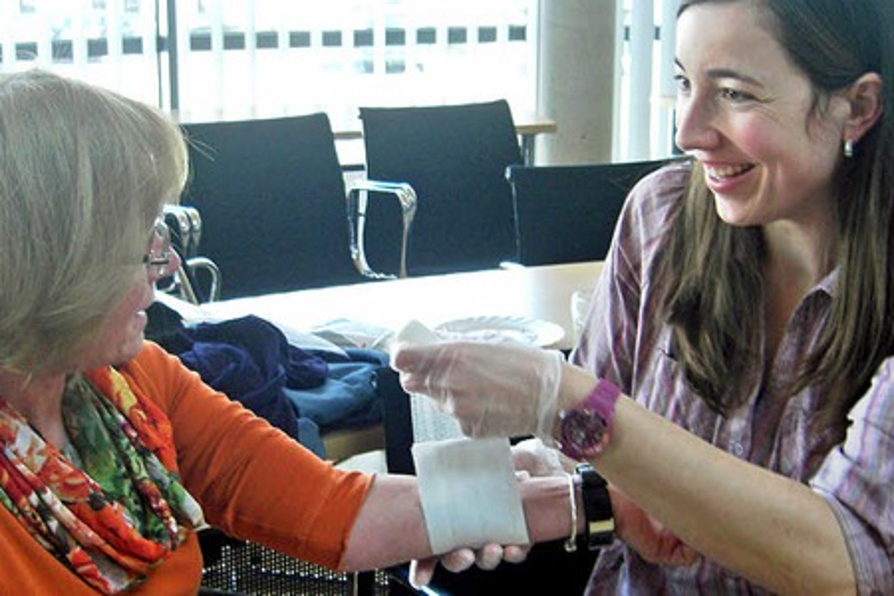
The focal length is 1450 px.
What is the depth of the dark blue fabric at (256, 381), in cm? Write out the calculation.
Edge pixels: (147, 335), (380, 408)
Physical size: about 36.8 cm
Size in pixels = sqrt((380 - 147)^2 + (408 - 335)^2) = 244 px
Depth = focal length * physical size / size in pixels = 1450 * 36.8 / 244 = 218.7 cm
